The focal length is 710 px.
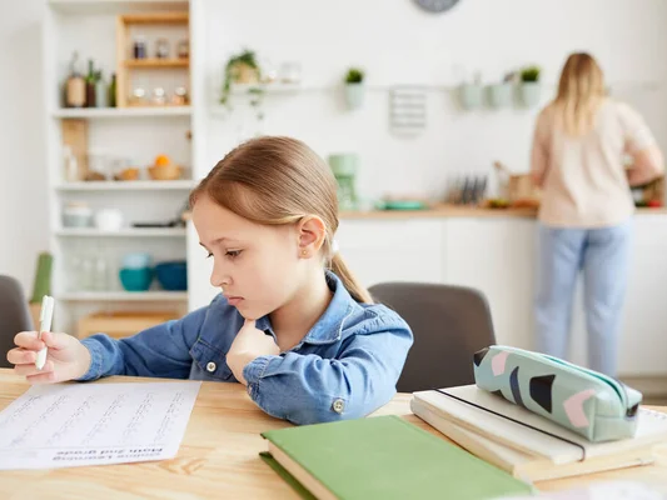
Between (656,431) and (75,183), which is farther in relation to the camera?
(75,183)

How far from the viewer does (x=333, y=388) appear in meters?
0.94

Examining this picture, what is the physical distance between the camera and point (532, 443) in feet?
2.43

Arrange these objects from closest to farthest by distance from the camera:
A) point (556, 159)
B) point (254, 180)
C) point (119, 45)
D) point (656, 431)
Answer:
1. point (656, 431)
2. point (254, 180)
3. point (556, 159)
4. point (119, 45)

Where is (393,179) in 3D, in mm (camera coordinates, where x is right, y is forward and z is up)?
(340, 4023, 400)

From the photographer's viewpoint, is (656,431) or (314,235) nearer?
(656,431)

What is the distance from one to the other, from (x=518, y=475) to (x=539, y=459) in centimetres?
3

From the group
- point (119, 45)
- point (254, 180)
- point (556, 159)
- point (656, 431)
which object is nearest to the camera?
point (656, 431)

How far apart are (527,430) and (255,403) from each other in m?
0.38

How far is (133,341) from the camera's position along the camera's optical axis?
131 cm

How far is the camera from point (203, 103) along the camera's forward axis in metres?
3.86

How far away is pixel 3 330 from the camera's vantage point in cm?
166

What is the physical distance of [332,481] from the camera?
2.20 ft

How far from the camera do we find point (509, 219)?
3425 millimetres

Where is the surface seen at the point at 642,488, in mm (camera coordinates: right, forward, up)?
(270, 621, -208)

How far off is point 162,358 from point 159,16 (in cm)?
291

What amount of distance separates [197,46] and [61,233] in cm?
122

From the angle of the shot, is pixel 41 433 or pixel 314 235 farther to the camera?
pixel 314 235

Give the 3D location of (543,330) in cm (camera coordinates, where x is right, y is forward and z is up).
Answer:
(98, 332, -38)

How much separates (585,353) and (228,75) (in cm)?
232

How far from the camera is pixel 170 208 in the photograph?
4.05 m

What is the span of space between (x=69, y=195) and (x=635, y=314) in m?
3.08

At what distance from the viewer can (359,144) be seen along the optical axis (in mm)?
4019
